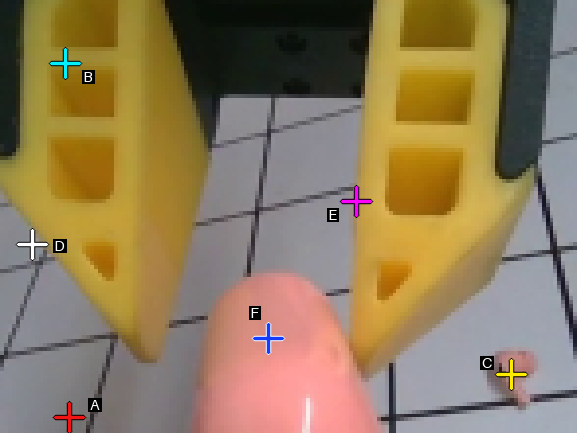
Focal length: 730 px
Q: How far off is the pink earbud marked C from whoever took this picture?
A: 37.1 cm
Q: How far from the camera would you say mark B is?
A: 11.6 cm
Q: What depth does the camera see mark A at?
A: 47.4 cm
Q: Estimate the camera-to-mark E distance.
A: 10.6 cm
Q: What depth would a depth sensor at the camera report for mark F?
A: 8.0 cm
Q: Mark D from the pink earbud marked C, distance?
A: 44.3 cm
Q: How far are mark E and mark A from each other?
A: 42.2 cm
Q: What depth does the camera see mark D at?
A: 64.5 cm
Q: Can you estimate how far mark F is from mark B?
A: 6.1 cm
